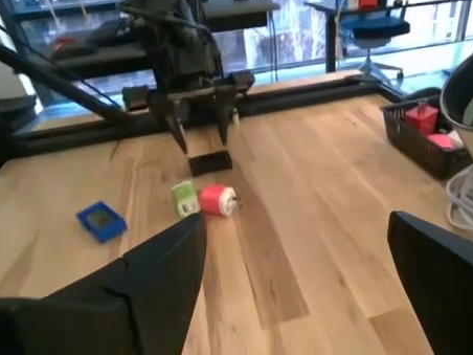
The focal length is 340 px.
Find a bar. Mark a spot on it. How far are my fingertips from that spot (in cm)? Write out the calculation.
Where the fingertips would meet: at (305, 224), depth ≈ 10.9 cm
Bar: at (208, 163), depth ≈ 50.1 cm
Forward = object depth - fingertip depth = 50.1 - 10.9 = 39.2 cm
Right of the fingertips ≈ -10.5 cm
Down from the fingertips ≈ -2.2 cm
Straight-line distance = sqrt(forward^2 + right^2 + down^2) = sqrt(39.2^2 + (-10.5)^2 + (-2.2)^2) = 40.6 cm
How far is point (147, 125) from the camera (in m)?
0.628
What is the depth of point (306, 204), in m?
0.421
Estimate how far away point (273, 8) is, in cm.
106.3
